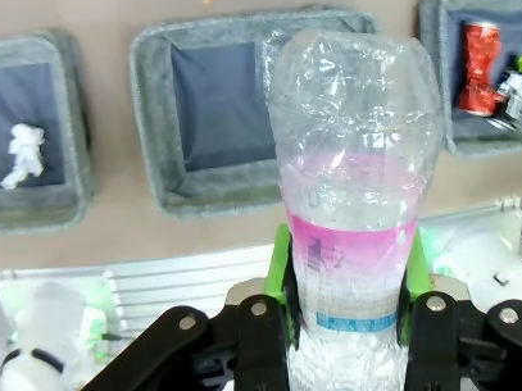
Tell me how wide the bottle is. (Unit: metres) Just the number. 0.035
